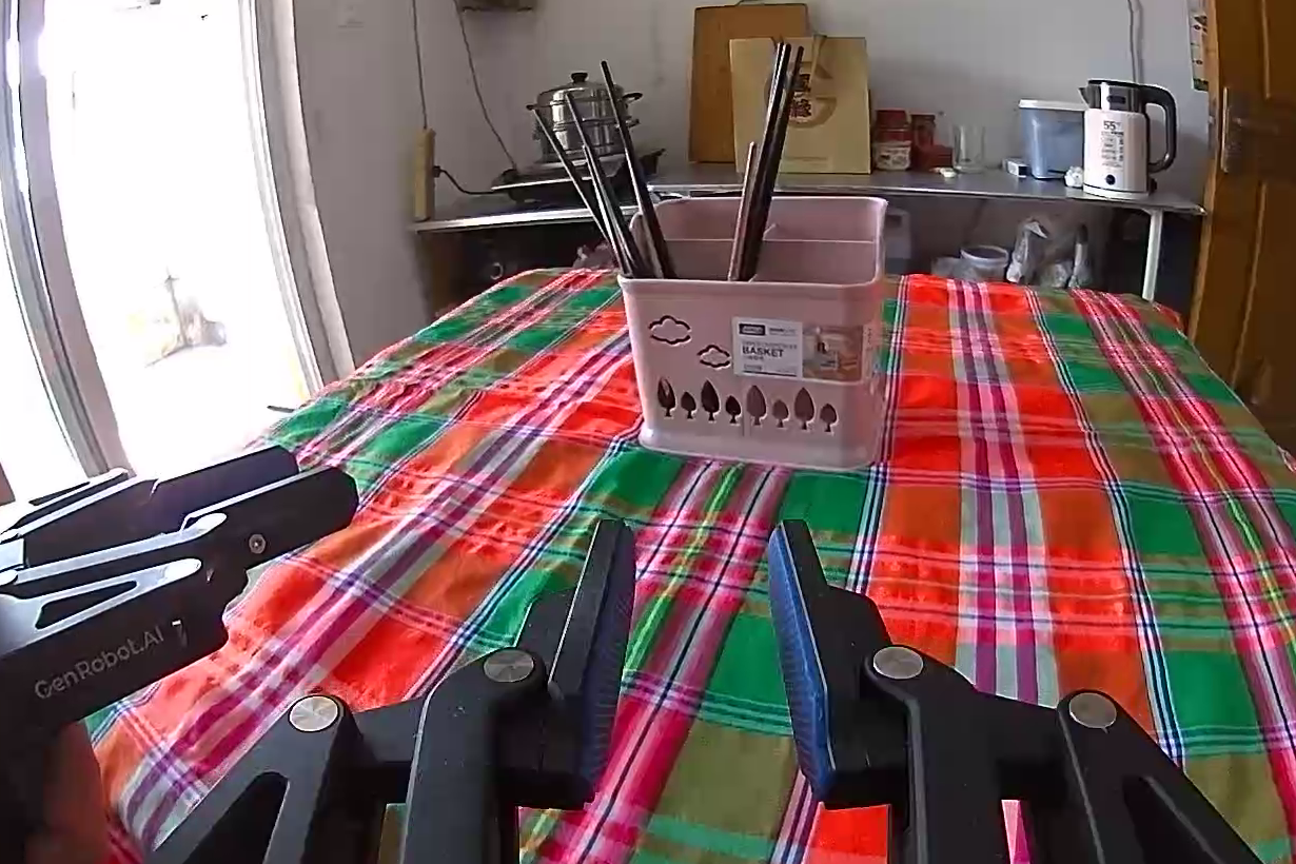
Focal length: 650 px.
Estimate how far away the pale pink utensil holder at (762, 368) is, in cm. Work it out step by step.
Actual size: about 14.3 cm
Opposite edges: (630, 332), (881, 332)
Apparent size = 881 - 630 = 251 px
Distance from the camera = focal length * actual size / apparent size = 650 * 14.3 / 251 = 37.0 cm
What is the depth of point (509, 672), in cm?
7.5
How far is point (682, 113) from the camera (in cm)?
170.6
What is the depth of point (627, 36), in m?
1.66
